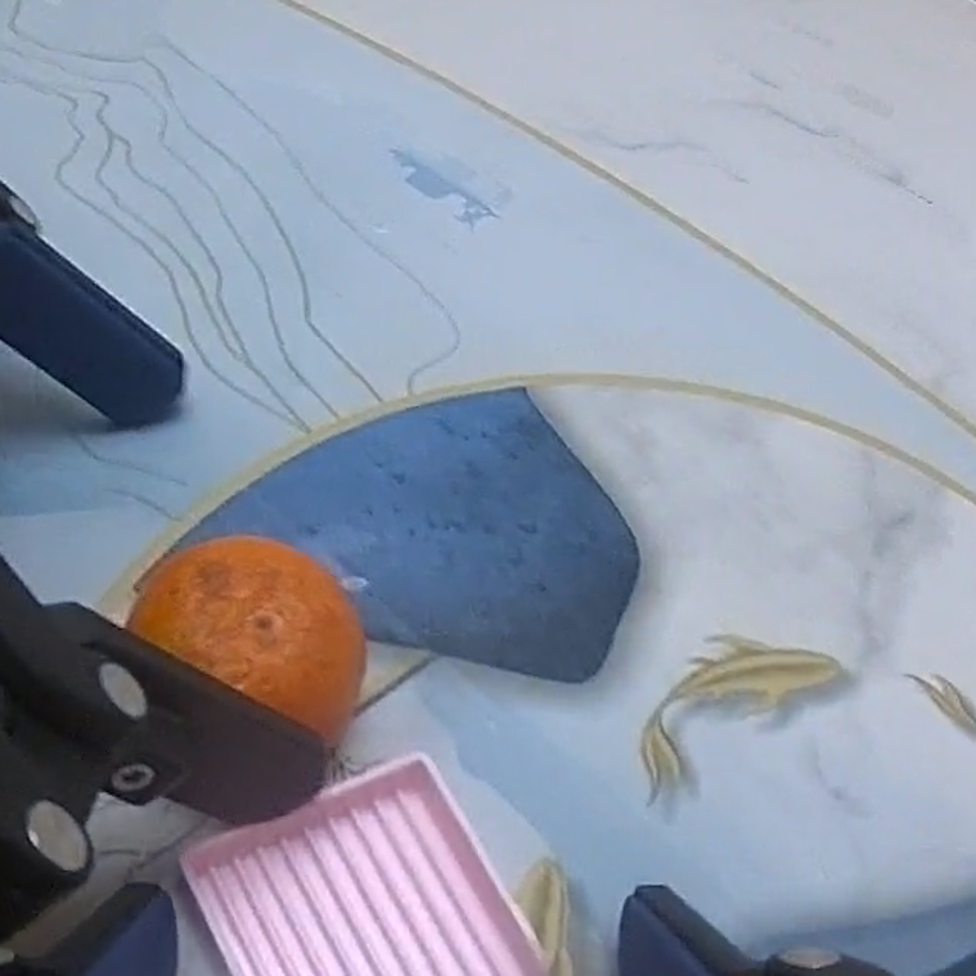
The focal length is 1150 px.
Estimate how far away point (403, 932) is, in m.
0.170
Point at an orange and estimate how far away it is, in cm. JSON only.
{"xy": [256, 615], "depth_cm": 16.6}
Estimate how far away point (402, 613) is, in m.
0.206
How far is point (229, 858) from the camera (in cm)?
17.3
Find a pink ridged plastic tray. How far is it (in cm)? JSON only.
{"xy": [366, 926], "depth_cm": 17.0}
